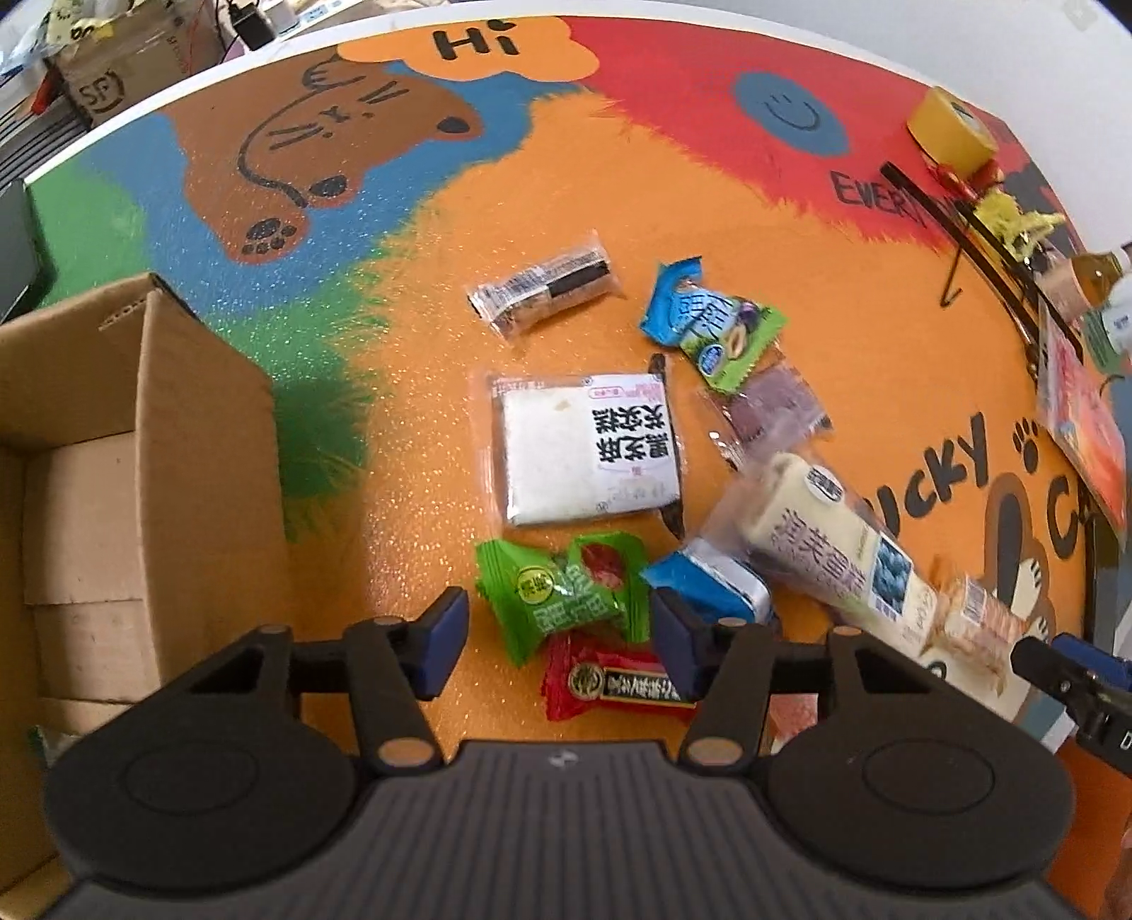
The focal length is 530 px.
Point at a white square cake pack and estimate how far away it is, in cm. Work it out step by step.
Position in the image: (586, 449)
Endpoints: (580, 379), (589, 519)
Size in the image = sqrt((589 - 580)**2 + (519 - 379)**2) = 140 px
True size ~ 5.0 cm
Distance from the camera = focal length * true size / size in the image = 530 * 5.0 / 140 = 18.9 cm
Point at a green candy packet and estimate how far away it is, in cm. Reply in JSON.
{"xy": [558, 594], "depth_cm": 17.4}
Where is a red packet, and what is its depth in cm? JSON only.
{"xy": [615, 683], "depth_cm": 18.0}
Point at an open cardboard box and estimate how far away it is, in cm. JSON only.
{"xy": [127, 453], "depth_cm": 17.2}
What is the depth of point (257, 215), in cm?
21.0
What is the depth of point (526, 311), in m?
0.206
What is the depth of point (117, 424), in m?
0.163
